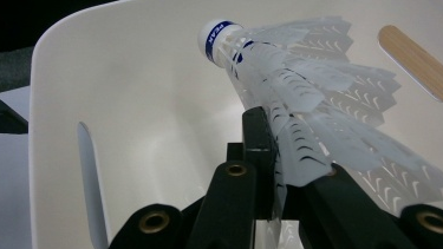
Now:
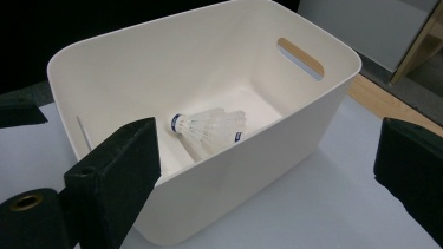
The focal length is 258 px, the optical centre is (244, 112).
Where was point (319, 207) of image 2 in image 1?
out of view
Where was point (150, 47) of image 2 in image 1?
[196, 22]
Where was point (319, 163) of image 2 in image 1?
hidden
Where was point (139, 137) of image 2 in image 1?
on the gripper
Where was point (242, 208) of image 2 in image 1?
out of view
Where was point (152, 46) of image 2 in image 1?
[200, 21]
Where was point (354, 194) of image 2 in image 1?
out of view
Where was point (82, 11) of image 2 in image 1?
out of view
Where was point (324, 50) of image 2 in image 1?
out of view
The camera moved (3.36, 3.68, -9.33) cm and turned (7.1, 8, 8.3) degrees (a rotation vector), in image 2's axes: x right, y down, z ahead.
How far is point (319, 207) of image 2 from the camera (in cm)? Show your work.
In image 1: out of view, so can't triangulate
Depth ~ 30.0 cm
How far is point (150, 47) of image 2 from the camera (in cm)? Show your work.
In image 1: (196, 22)
Lens distortion: small
Without the rotation = (196, 22) rotated by (-7.1, -8, -8.3) degrees = (149, 64)
Shift in y = 64 - 47 = 17 px
Pixels from centre = 64 - 112 = -48 px
Depth = (focal length * move down - pixels from centre * move ahead) / shift = (258 * 3.68 - (-48) * (-9.33)) / 17 = (949.44 - 447.84) / 17 = 501.6 / 17 = 29.5 cm
